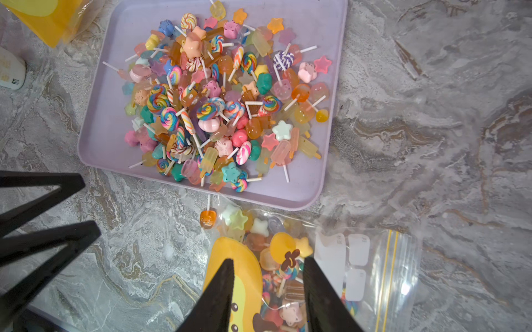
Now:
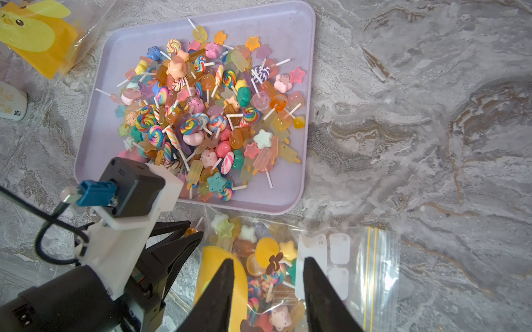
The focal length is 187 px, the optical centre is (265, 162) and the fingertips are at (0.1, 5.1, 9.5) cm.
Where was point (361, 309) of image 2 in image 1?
[375, 310]
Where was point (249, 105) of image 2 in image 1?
[269, 93]
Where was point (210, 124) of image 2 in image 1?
[227, 110]
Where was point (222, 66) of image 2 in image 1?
[243, 48]
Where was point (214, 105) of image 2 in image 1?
[231, 90]
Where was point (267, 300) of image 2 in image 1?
[279, 295]
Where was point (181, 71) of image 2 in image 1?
[197, 50]
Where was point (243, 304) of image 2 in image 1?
[257, 298]
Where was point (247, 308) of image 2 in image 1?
[261, 301]
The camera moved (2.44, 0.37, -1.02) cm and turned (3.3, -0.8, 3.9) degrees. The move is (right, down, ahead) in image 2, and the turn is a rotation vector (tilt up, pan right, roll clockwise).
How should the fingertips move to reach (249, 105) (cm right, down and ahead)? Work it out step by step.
Same point in image 1: (269, 93)
Lens distortion: small
Without the rotation = (269, 93) rotated by (-3.3, 0.8, -3.9) degrees = (267, 105)
Shift in x = 267 − 249 = 18 px
Pixels from centre = 267 − 265 = 2 px
Depth = (focal length × move right − pixels from centre × move ahead) ÷ shift = (187 × 2.44 − 2 × (-1.02)) ÷ 18 = (456.28 − (-2.04)) ÷ 18 = 458.32 ÷ 18 = 25.5 cm
Right of the camera ≈ -2.2 cm
Down from the camera ≈ -7.2 cm
From the fingertips = (right, down, depth) − fingertips = (-2.2, -7.2, 25.5) − (0.1, 5.1, 9.5) = (-2.3, -12.3, 16.0) cm
Between the fingers? no
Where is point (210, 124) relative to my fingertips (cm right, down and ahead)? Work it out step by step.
Same point in image 1: (227, 110)
Lens distortion: small
Without the rotation = (227, 110) rotated by (-3.3, 0.8, -3.9) degrees = (227, 124)
Shift in x = 227 − 210 = 17 px
Pixels from centre = 227 − 265 = -38 px
Depth = (focal length × move right − pixels from centre × move ahead) ÷ shift = (187 × 2.44 − (-38) × (-1.02)) ÷ 17 = (456.28 − 38.76) ÷ 17 = 417.52 ÷ 17 = 24.6 cm
Right of the camera ≈ -7.3 cm
Down from the camera ≈ -4.8 cm
From the fingertips = (right, down, depth) − fingertips = (-7.3, -4.8, 24.6) − (0.1, 5.1, 9.5) = (-7.4, -9.9, 15.1) cm
Between the fingers? no
